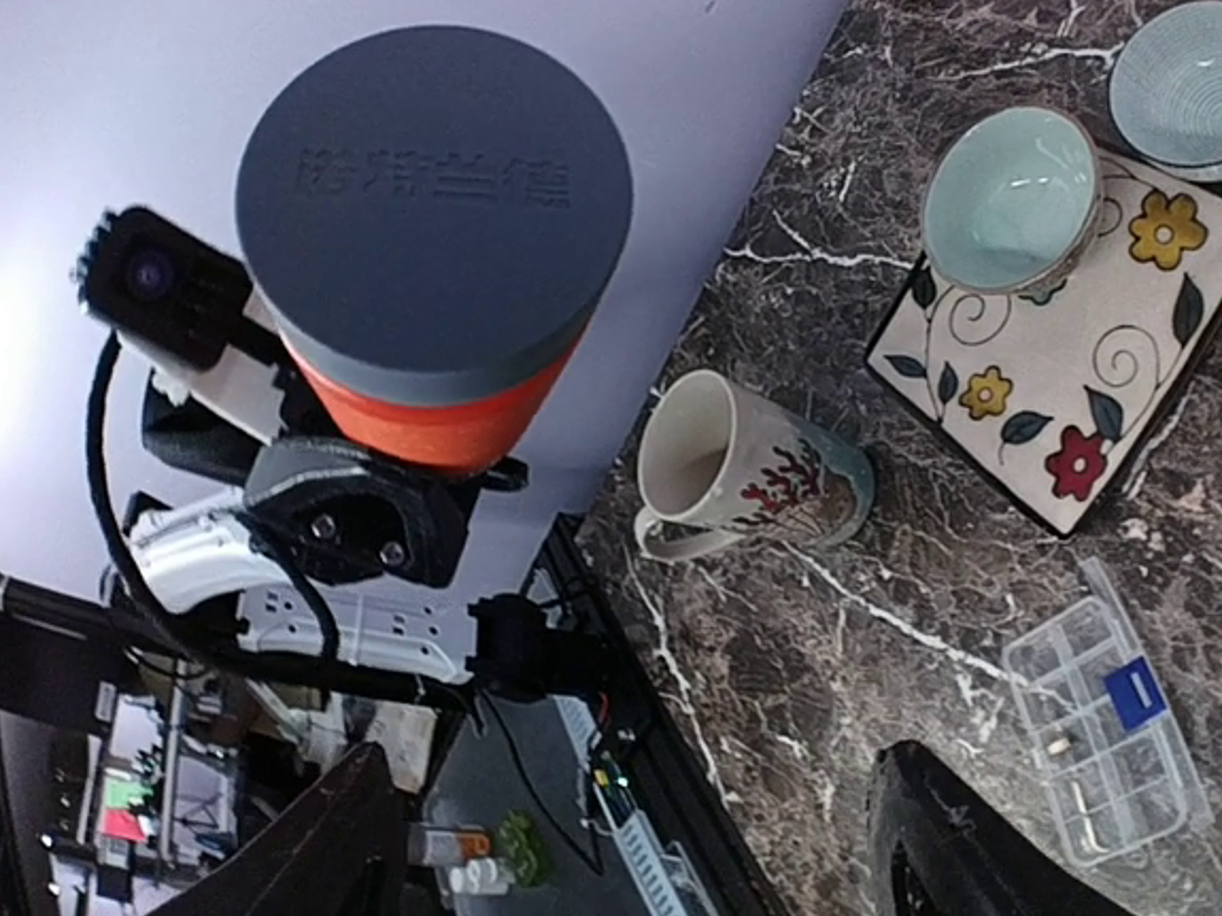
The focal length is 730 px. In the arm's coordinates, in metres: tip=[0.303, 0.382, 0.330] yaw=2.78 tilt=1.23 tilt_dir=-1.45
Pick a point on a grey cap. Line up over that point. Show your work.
Grey cap: pixel (434, 190)
Spot straight below the gripper: (1174, 734)
Gap right in the picture ≈ 0.024 m (measured parallel to the ground, though from here the point appears left of the landing spot)
Gap up in the picture ≈ 0.064 m
Picture right, in the arm's axes = (cos(yaw), sin(yaw)) = (cos(2.78), sin(2.78)) = (-0.935, 0.354)
Picture up, in the arm's axes = (-sin(yaw), cos(yaw)) = (-0.354, -0.935)
Move = gap right × picture right + gap up × picture up = 0.024 × (-0.935, 0.354) + 0.064 × (-0.354, -0.935) = (-0.045, -0.051) m
Goal = tip + move = (0.303, 0.382) + (-0.045, -0.051) = (0.258, 0.331) m
Distance to move = √((-0.045)² + (-0.051)²) = 0.068 m
Lined up before moving (within 0.02 m)? 0.068 ≥ 0.02, so no
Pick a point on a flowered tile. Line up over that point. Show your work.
Flowered tile: pixel (1048, 383)
Spot straight below the gripper: (1174, 734)
Gap right in the picture ≈ -0.018 m
Gap up in the picture ≈ 0.204 m
Picture right, in the arm's axes = (cos(yaw), sin(yaw)) = (cos(2.78), sin(2.78)) = (-0.935, 0.354)
Picture up, in the arm's axes = (-sin(yaw), cos(yaw)) = (-0.354, -0.935)
Move = gap right × picture right + gap up × picture up = -0.018 × (-0.935, 0.354) + 0.204 × (-0.354, -0.935) = (-0.055, -0.197) m
Goal = tip + move = (0.303, 0.382) + (-0.055, -0.197) = (0.248, 0.185) m
Distance to move = √((-0.055)² + (-0.197)²) = 0.205 m
Lined up before moving (within 0.02 m)? 0.205 ≥ 0.02, so no
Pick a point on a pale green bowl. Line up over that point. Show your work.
Pale green bowl: pixel (1016, 190)
Spot straight below the gripper: (1174, 734)
Gap right in the picture ≈ 0.019 m (measured parallel to the ground, though from here the point appears left of the landing spot)
Gap up in the picture ≈ 0.306 m
Picture right, in the arm's axes = (cos(yaw), sin(yaw)) = (cos(2.78), sin(2.78)) = (-0.935, 0.354)
Picture up, in the arm's axes = (-sin(yaw), cos(yaw)) = (-0.354, -0.935)
Move = gap right × picture right + gap up × picture up = 0.019 × (-0.935, 0.354) + 0.306 × (-0.354, -0.935) = (-0.126, -0.279) m
Goal = tip + move = (0.303, 0.382) + (-0.126, -0.279) = (0.177, 0.103) m
Distance to move = √((-0.126)² + (-0.279)²) = 0.306 m
Lined up before moving (within 0.02 m)? 0.306 ≥ 0.02, so no
